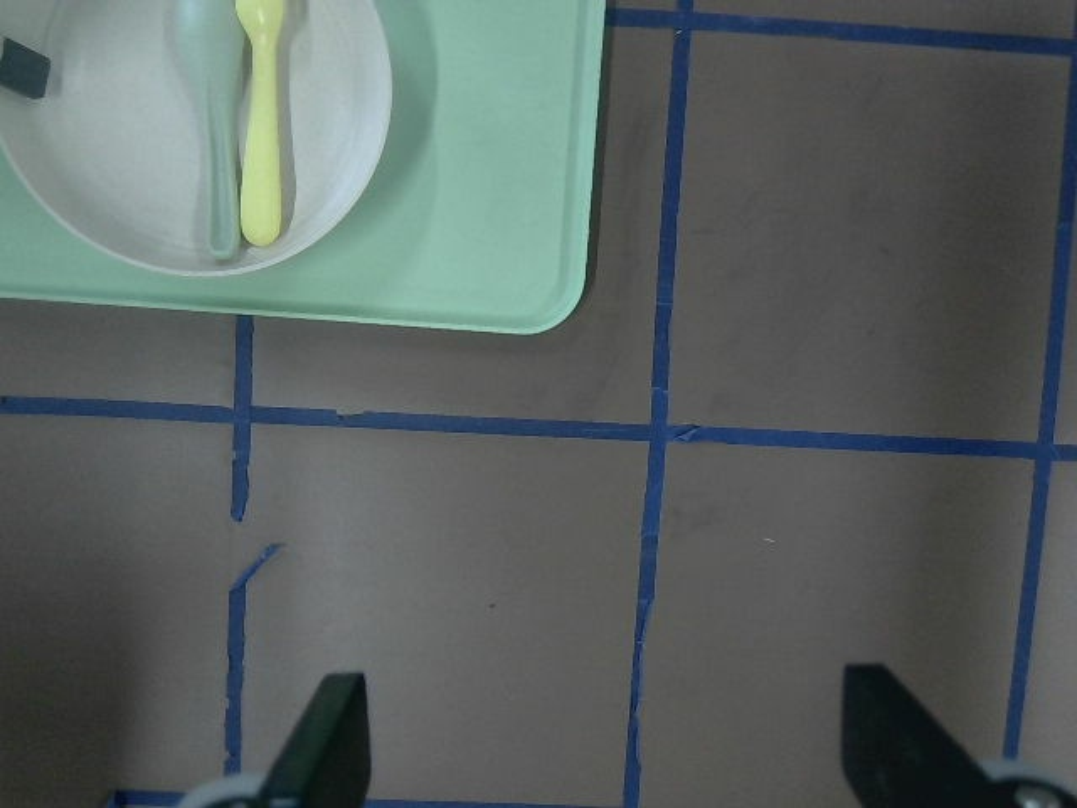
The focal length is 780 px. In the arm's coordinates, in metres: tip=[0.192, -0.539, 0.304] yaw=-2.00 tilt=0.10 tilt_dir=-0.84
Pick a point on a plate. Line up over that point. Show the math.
Plate: at (106, 150)
Where the gripper would land: (547, 497)
Offset right in the picture ≈ -0.243 m
Offset up in the picture ≈ 0.204 m
Picture right, in the arm's axes = (cos(yaw), sin(yaw)) = (cos(-2.00), sin(-2.00)) = (-0.416, -0.909)
Picture up, in the arm's axes = (-sin(yaw), cos(yaw)) = (0.909, -0.416)
Move = offset right × picture right + offset up × picture up = -0.243 × (-0.416, -0.909) + 0.204 × (0.909, -0.416) = (0.287, 0.136) m
Goal = tip + move = (0.192, -0.539) + (0.287, 0.136) = (0.479, -0.403) m
Distance to move = √(0.287² + 0.136²) = 0.318 m
Already lined up (within 0.02 m)? 0.318 ≥ 0.02, so no
